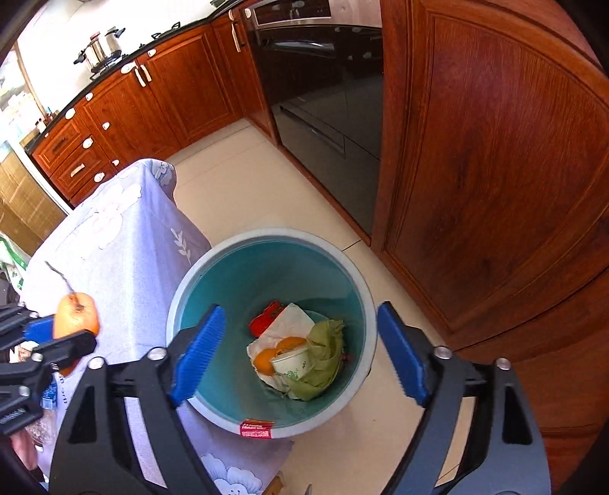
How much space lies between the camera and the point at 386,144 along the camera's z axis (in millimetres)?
338

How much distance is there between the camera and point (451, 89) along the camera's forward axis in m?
0.176

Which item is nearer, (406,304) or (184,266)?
(184,266)

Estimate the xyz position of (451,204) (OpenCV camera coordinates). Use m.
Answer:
(0.216, -0.059, 0.284)

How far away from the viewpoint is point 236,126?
1.250m

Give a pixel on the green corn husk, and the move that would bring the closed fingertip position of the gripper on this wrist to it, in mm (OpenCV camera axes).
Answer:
(324, 354), offset (36, 140, 219)

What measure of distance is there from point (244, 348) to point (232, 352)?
3.7 cm

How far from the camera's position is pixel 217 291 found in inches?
12.32

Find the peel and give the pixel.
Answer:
[74,314]

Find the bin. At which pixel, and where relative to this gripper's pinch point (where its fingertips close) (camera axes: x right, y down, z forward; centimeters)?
(267, 259), offset (-4.8, -1.7, 18.7)

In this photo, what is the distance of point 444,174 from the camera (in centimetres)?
26.7

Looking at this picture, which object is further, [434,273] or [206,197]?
[206,197]

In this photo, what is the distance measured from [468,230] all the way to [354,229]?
41.5cm

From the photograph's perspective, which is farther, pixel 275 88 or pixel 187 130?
pixel 187 130

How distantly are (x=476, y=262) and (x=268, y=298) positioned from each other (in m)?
0.356

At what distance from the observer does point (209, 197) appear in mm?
1004

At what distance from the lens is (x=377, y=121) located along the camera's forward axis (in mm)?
331

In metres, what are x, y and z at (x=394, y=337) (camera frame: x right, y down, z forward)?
(0.043, 0.042, 0.096)

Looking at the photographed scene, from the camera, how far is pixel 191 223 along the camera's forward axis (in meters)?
0.514

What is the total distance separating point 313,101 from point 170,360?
0.568 meters
